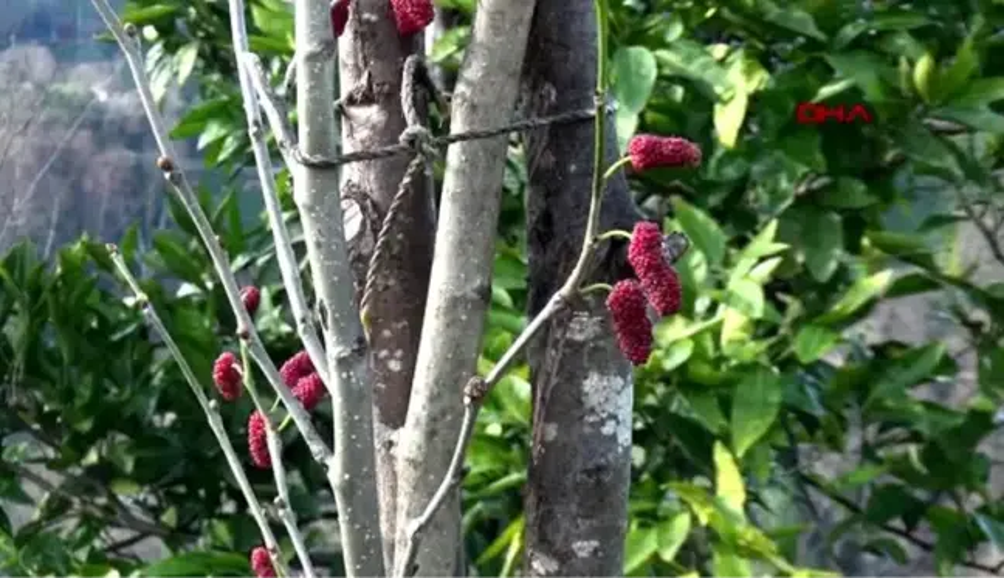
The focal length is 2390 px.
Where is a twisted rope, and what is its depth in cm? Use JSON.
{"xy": [445, 138], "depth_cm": 77.8}
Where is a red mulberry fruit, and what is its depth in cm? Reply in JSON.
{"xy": [654, 268], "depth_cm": 72.2}
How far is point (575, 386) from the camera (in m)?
0.881
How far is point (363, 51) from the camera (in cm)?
87.6
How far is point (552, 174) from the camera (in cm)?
88.3
